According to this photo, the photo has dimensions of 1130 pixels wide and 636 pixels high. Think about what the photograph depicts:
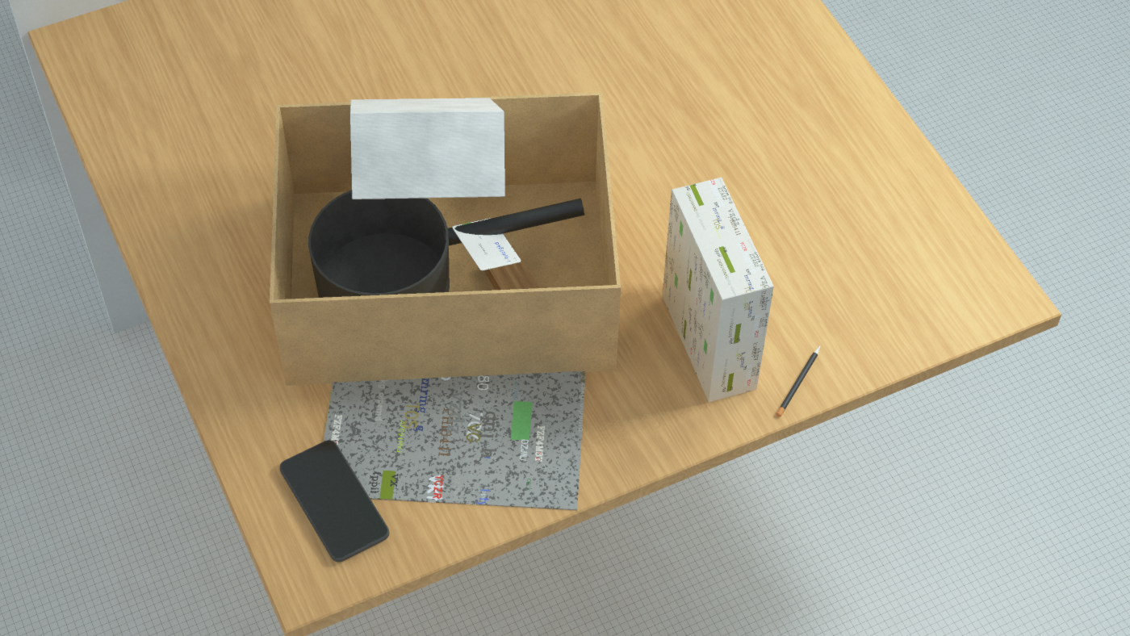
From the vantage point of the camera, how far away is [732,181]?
251.1cm

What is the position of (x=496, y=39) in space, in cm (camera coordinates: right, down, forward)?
(-9.4, -38.5, 265.4)

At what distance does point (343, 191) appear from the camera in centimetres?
249.0

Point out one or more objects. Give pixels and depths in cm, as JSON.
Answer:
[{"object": "pot", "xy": [400, 243], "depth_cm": 243.7}]

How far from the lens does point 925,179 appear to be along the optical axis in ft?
8.255

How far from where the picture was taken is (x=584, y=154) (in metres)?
2.459

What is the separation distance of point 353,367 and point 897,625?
1.077 meters

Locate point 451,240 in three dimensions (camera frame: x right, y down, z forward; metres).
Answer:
(-0.138, -0.095, 2.333)

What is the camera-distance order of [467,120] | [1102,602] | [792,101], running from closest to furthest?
[467,120]
[792,101]
[1102,602]

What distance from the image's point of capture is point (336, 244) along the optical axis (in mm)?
2419

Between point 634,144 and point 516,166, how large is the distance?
175 millimetres

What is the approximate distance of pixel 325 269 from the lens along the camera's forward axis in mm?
2413

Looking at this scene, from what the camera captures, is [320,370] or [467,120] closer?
[467,120]

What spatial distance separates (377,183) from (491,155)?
0.432 ft

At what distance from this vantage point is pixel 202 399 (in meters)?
2.306

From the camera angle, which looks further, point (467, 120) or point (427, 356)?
point (427, 356)

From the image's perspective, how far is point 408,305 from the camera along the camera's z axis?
2.201 meters

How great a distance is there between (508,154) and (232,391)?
46.4 centimetres
